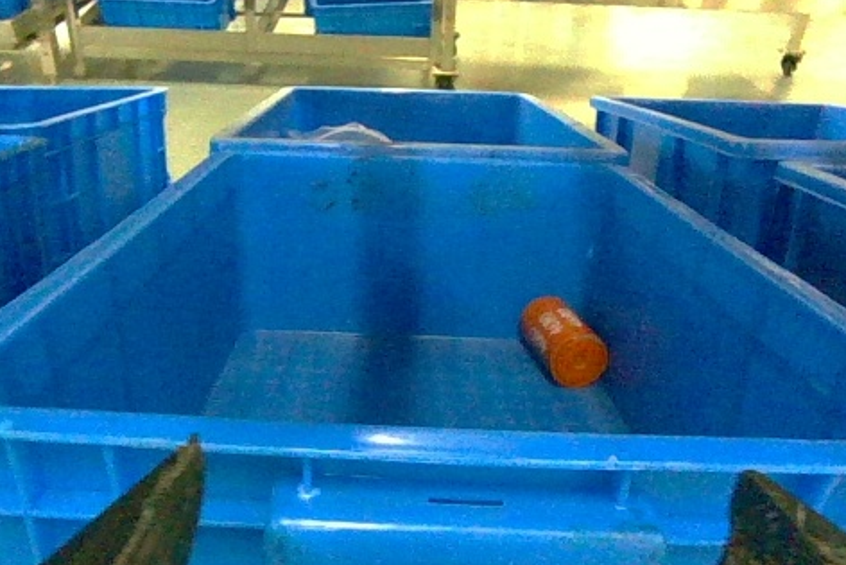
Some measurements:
1. For this image, determine the depth of the orange cap.
0.542 m
2. Please work out how wide the orange cap is.
0.045 m
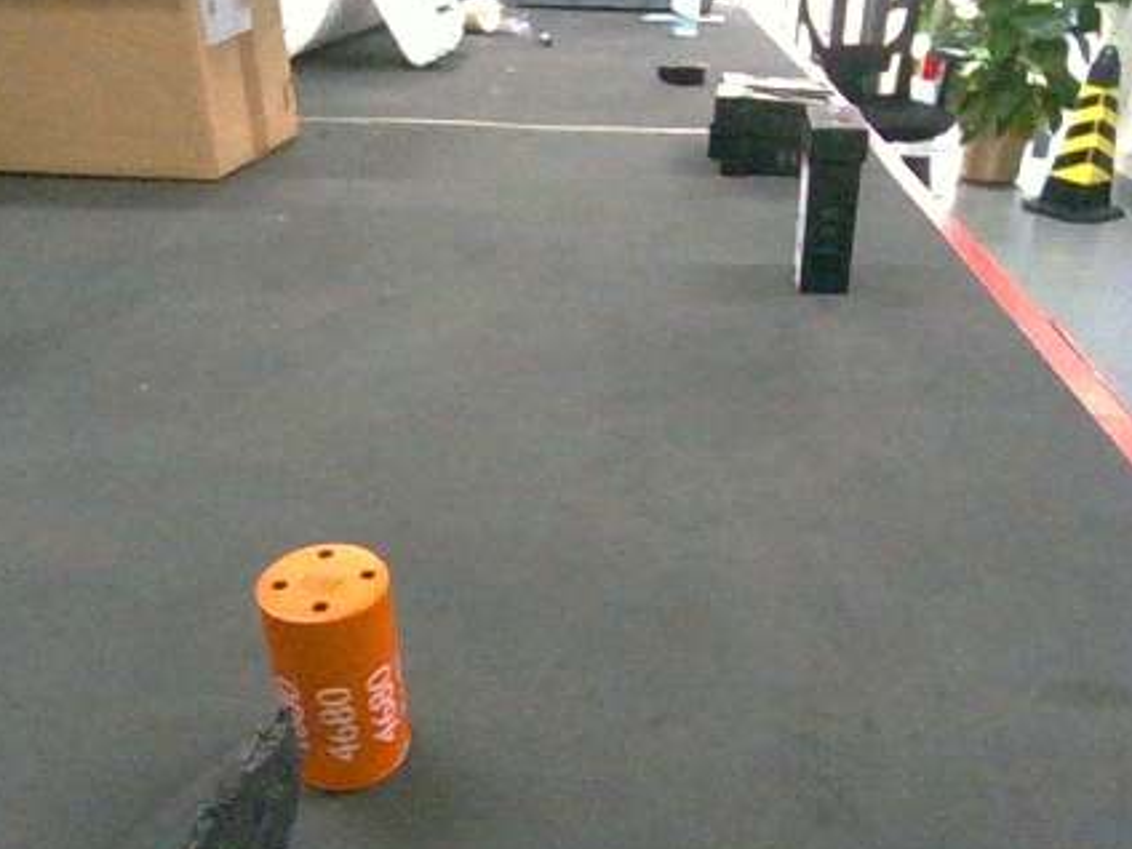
3. For this image, determine the depth of the orange cap.
0.358 m
